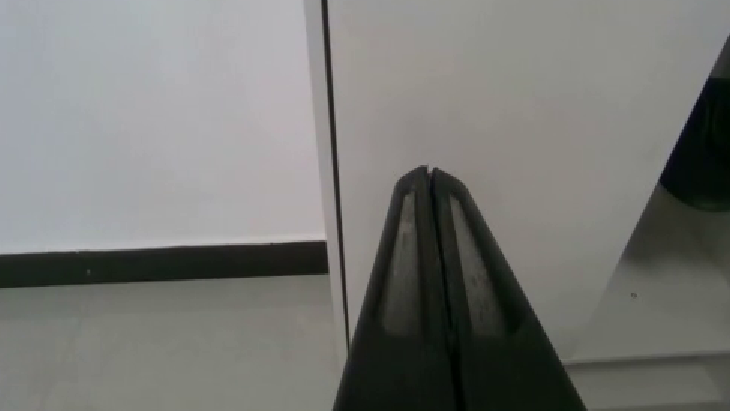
depth of the point at (498, 206)
(in mm) Answer in a sentence.
Answer: Its depth is about 322 mm.
Would the point at (141, 240) be more than 500 mm from the camera in this shot?
Answer: Yes.
Does the point at (544, 218) appear closer to the camera than the point at (456, 2) in this picture?
Answer: No.
